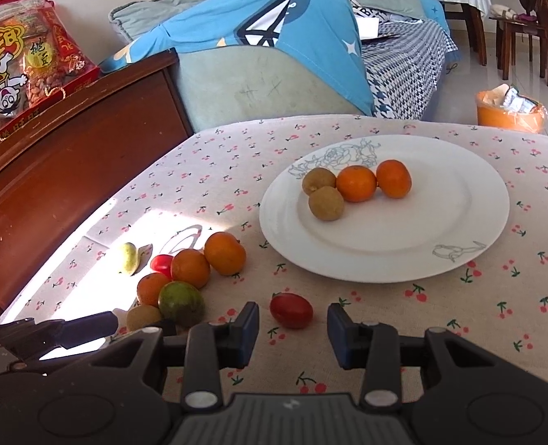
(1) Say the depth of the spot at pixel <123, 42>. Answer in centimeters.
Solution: 61.7 cm
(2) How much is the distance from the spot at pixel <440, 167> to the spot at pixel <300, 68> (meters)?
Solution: 0.236 m
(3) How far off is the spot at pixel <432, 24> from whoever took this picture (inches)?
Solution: 49.8 in
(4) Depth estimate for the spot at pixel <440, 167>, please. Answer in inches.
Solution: 9.9 in
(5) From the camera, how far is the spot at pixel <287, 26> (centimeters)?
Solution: 34.6 cm
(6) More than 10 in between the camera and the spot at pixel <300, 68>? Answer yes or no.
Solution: yes
